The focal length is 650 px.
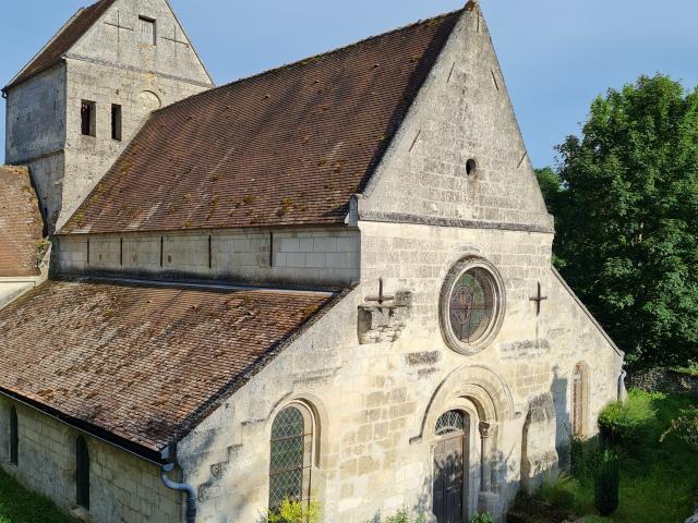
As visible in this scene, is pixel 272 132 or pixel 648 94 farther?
pixel 648 94

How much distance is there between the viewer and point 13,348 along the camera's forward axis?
1648 cm

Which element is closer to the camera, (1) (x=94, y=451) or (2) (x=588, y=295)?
(1) (x=94, y=451)

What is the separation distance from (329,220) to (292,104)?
5.80 meters

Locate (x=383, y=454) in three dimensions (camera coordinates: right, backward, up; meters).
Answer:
(0.66, -12.47, -3.71)

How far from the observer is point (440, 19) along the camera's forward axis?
48.6 feet

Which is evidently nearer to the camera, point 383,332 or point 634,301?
point 383,332

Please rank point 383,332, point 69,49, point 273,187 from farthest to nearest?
point 69,49
point 273,187
point 383,332

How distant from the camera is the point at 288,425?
36.9 feet

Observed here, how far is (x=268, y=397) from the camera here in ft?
34.5

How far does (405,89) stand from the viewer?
14.0 m

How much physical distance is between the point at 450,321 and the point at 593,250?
1334 centimetres

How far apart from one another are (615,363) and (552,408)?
389 cm

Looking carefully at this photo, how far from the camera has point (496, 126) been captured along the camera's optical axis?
15008 mm

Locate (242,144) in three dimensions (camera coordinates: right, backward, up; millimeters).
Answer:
(-2794, -17078, 3080)

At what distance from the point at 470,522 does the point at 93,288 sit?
11.9 m

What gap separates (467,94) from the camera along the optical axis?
560 inches

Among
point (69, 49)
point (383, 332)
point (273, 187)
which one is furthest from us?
point (69, 49)

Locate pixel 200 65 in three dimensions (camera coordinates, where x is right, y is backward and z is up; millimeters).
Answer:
(-5607, -24484, 7374)

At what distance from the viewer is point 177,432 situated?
391 inches

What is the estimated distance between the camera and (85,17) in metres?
24.0

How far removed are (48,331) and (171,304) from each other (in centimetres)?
400

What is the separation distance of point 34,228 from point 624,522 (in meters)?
19.4
